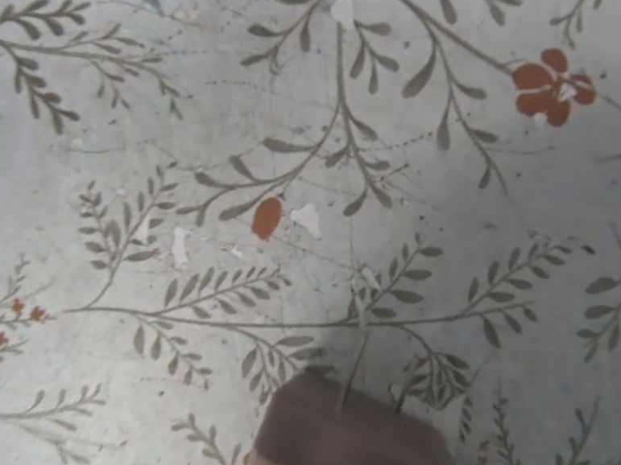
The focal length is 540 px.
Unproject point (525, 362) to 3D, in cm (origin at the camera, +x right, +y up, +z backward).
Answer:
(5.4, -3.0, -12.9)

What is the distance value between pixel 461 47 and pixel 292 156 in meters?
0.051

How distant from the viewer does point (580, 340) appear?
0.126 meters

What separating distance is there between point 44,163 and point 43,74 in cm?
2.4

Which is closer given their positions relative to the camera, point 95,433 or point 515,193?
point 515,193

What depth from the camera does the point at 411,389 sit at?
0.444 feet

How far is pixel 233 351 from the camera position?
0.485 feet

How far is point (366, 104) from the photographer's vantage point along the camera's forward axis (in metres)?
0.144

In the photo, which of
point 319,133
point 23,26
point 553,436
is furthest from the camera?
point 23,26

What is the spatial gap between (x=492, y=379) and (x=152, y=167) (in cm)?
10.6

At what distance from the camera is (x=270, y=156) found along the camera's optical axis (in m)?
0.150

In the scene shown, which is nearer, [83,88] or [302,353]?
[302,353]

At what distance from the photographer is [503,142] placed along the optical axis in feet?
0.442

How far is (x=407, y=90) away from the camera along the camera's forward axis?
5.59 inches

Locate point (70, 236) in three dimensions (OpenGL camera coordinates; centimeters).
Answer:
(-6.7, -0.2, -16.3)

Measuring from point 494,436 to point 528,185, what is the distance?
0.196 ft

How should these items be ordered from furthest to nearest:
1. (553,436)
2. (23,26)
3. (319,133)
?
(23,26)
(319,133)
(553,436)

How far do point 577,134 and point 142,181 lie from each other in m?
0.117

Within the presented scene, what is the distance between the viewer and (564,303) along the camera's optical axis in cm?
12.7

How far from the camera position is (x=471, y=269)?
0.134 metres

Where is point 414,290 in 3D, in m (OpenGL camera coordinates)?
(0.027, -0.014, -0.137)

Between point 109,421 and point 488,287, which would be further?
point 109,421
